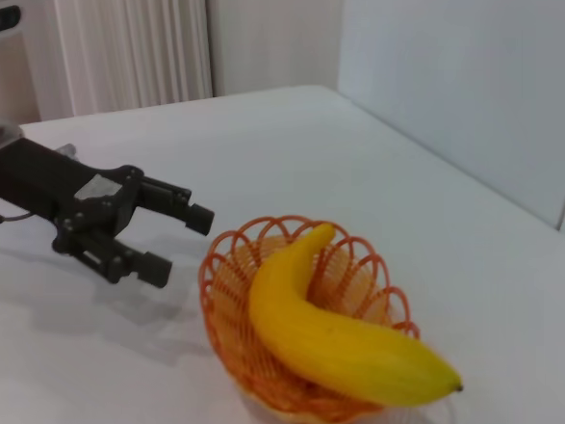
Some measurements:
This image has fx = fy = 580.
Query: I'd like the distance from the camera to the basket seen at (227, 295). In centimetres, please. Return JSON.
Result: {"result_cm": 38.5}
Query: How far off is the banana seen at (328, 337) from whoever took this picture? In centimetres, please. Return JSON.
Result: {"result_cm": 29.6}
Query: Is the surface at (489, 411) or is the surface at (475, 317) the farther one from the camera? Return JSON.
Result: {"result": "surface at (475, 317)"}
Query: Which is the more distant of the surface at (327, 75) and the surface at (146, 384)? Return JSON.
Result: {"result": "surface at (327, 75)"}
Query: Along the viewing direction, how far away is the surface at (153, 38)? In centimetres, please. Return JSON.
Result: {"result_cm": 178.3}
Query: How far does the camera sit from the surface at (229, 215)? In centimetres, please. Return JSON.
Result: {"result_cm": 51.9}
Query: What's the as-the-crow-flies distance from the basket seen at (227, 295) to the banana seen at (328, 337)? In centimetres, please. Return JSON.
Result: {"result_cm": 10.8}
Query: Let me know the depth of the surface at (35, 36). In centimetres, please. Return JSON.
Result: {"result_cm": 183.0}
